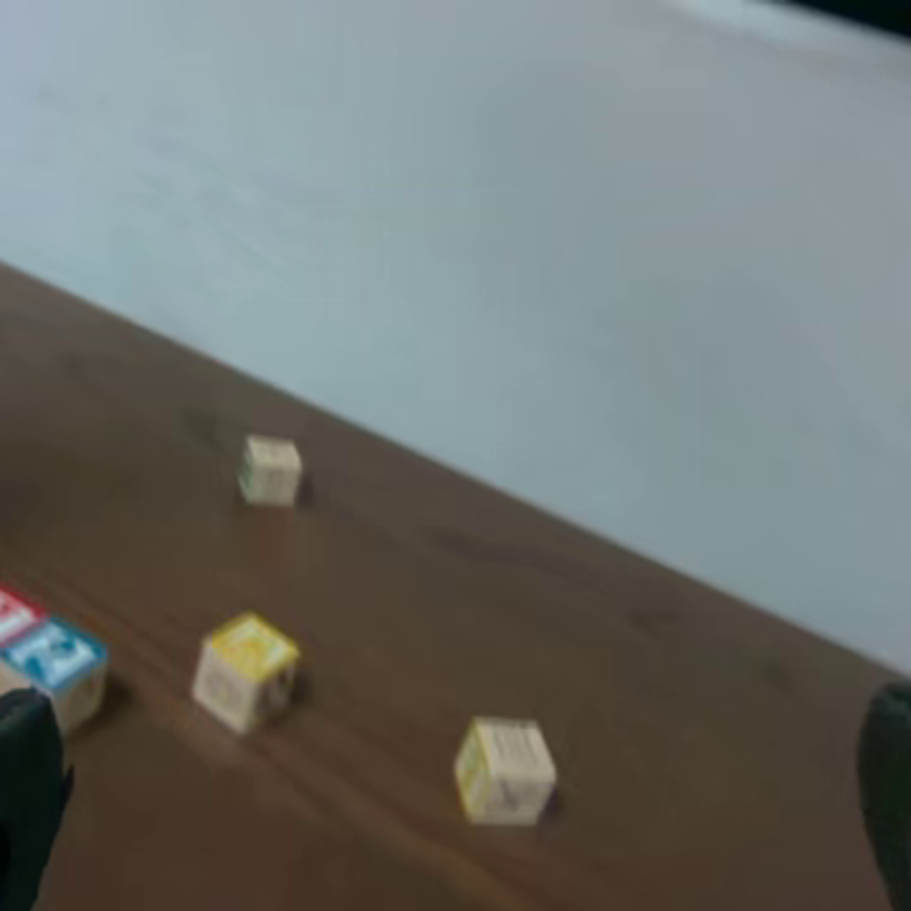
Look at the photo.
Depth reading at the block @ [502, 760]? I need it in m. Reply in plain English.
Estimated at 0.34 meters.

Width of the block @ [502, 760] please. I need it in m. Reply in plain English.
About 0.04 meters.

